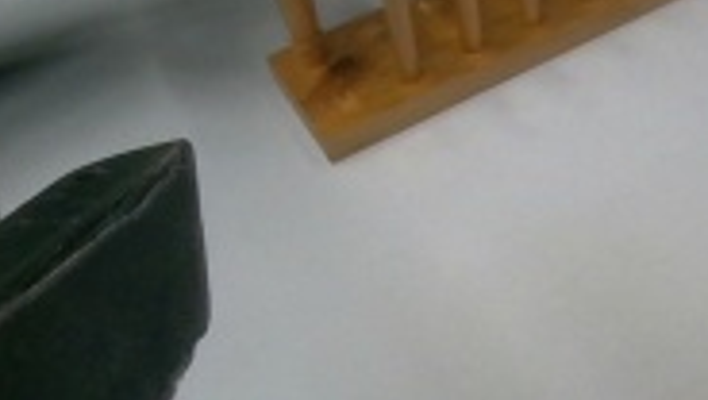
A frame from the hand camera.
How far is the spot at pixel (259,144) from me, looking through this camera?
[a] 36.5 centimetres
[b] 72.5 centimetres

[a] 36.5 centimetres

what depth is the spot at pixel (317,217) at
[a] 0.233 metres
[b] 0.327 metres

[b] 0.327 metres

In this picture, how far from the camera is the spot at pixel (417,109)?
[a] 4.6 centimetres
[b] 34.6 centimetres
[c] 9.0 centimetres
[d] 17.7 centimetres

[b] 34.6 centimetres

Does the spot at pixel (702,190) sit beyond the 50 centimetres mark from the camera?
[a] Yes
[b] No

[b] No

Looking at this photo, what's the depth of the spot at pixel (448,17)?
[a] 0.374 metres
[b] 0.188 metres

[a] 0.374 metres

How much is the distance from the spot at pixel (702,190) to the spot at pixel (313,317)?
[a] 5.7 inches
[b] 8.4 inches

[a] 5.7 inches

